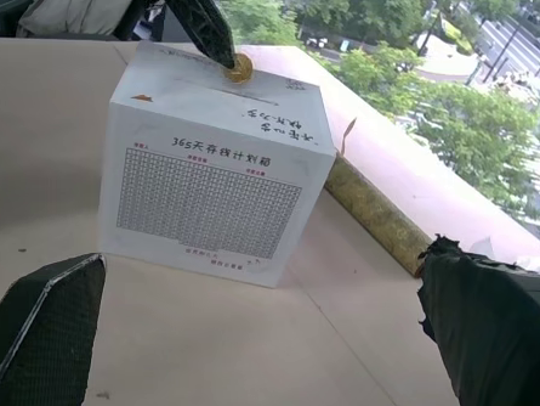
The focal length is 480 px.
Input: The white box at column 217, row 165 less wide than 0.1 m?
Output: no
